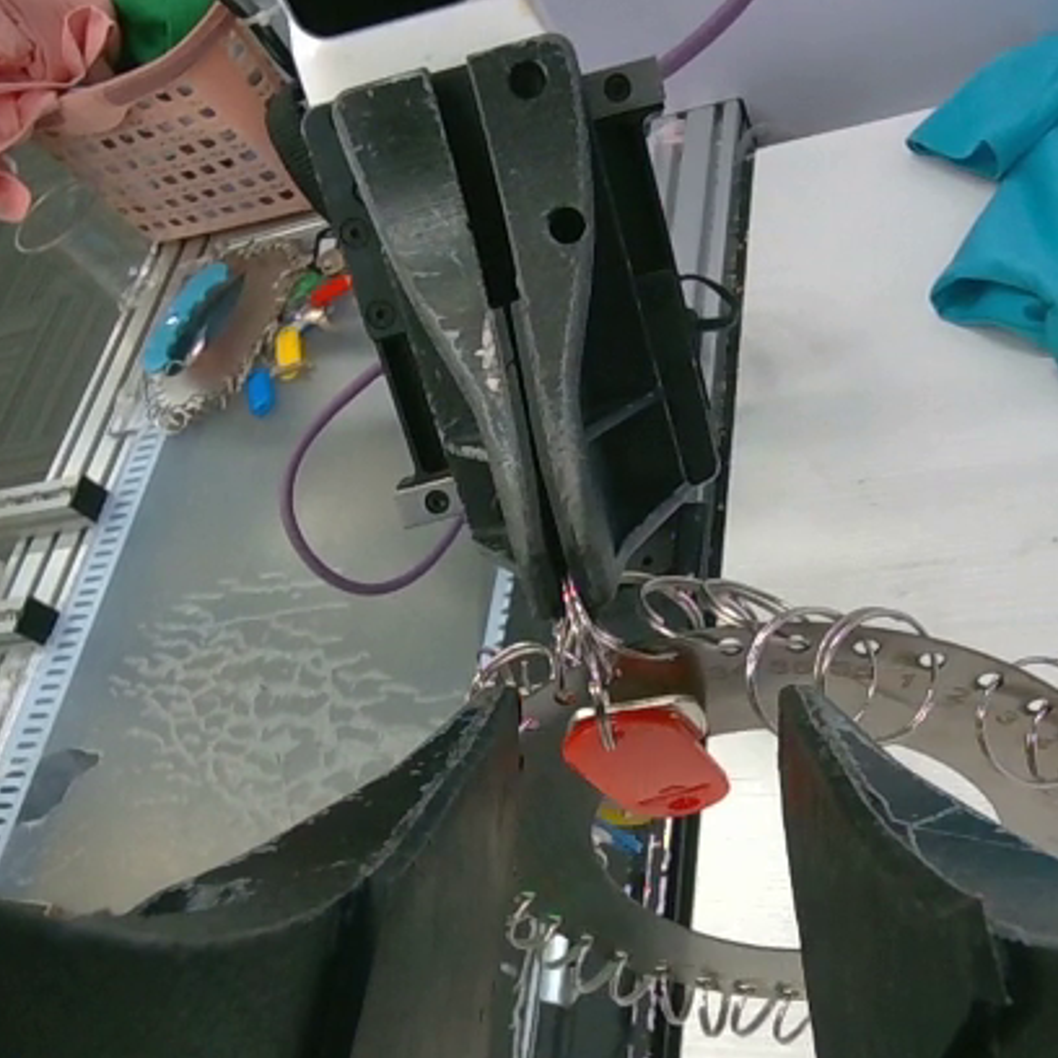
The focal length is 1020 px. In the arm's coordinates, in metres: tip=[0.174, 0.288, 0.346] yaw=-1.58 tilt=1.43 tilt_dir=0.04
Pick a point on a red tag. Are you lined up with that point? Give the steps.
Red tag: at (644, 758)
Going straight down, the gripper lands at: (703, 764)
Gap right in the image ≈ -0.010 m
Gap up in the image ≈ 0.001 m
Image right, in the arm's axes = (cos(yaw), sin(yaw)) = (cos(-1.58), sin(-1.58)) = (-0.009, -1.000)
Image up, in the arm's axes = (-sin(yaw), cos(yaw)) = (1.000, -0.009)
Move = gap right * image right + gap up * image up = -0.010 * (-0.009, -1.000) + 0.001 * (1.000, -0.009) = (0.001, 0.010) m
Target = tip + move = (0.174, 0.288) + (0.001, 0.010) = (0.175, 0.298) m
Distance to move = sqrt(0.001^2 + 0.010^2) = 0.010 m
Lined up (within 0.02 m)? 0.010 < 0.02, so yes
